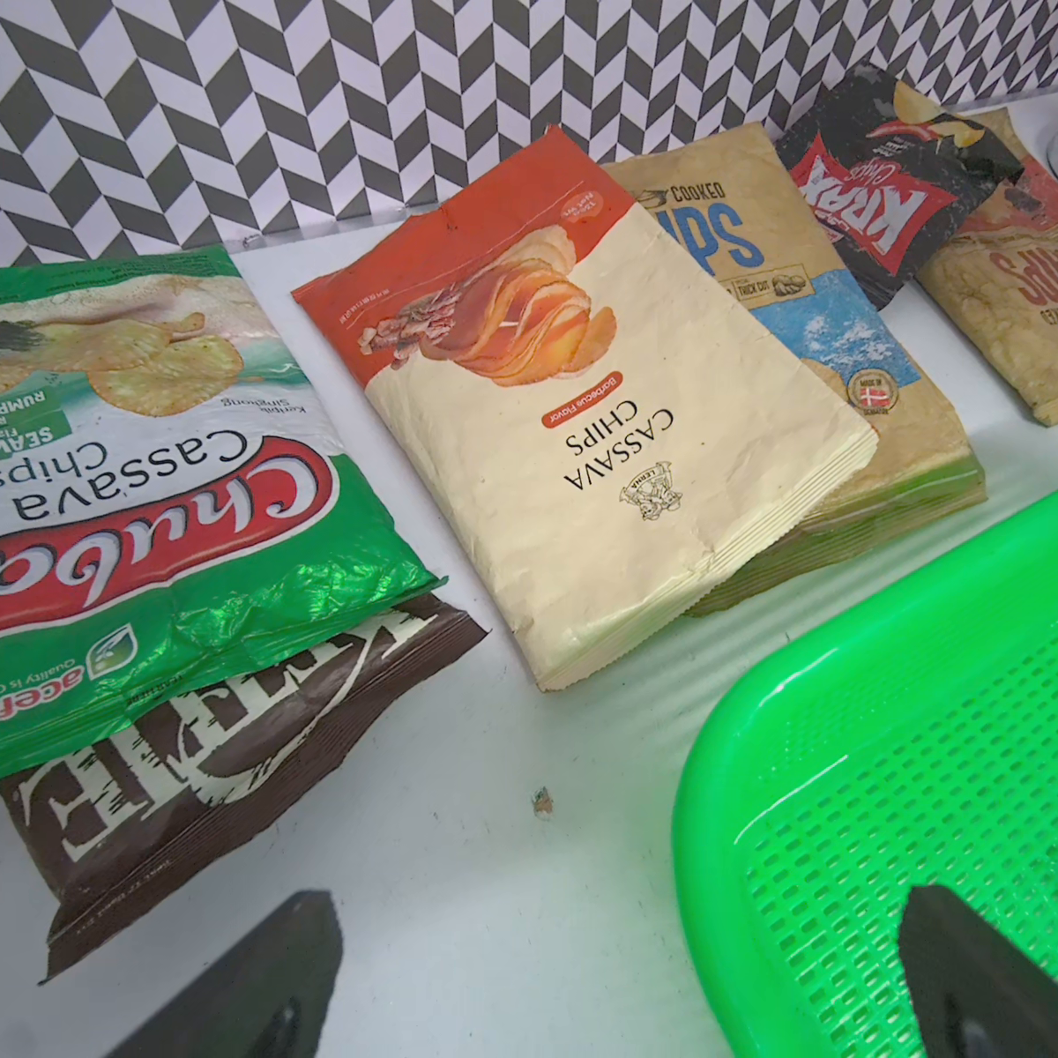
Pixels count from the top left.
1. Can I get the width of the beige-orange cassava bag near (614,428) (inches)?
Close to 7.5 inches.
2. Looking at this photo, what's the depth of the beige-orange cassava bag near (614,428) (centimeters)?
The camera is 31.2 centimeters from the beige-orange cassava bag near (614,428).
